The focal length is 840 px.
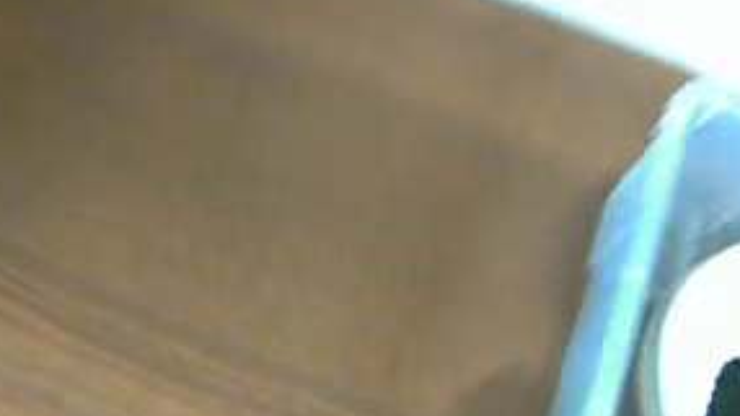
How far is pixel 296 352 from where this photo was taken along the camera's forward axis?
1.880ft

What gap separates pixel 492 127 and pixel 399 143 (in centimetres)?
7.8

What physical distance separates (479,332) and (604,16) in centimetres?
30.8

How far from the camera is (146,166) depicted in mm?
598

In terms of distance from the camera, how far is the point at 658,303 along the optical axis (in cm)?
62.2

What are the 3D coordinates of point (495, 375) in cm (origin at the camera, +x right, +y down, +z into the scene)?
(8.4, 11.3, 59.5)

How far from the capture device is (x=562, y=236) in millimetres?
643

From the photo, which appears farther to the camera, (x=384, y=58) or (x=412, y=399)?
(x=384, y=58)

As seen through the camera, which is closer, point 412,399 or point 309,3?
point 412,399

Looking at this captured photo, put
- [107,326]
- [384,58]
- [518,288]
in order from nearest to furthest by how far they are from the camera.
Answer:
[107,326] < [518,288] < [384,58]

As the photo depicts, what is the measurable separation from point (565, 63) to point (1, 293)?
1.538 ft

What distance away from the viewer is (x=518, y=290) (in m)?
0.621

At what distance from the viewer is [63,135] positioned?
59.3 cm

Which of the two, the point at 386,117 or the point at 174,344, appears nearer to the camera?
the point at 174,344

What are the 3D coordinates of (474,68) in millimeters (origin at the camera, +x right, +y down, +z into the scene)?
(85, -115, 685)

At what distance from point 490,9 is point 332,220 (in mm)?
241

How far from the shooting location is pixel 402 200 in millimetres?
629

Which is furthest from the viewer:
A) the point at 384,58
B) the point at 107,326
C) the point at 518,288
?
the point at 384,58

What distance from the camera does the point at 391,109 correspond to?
65.5 cm

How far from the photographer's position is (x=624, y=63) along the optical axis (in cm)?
71.5

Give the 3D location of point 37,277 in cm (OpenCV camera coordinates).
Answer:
(-22.1, 4.6, 55.5)

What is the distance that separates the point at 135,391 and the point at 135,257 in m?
0.089

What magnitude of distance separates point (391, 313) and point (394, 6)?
259 mm
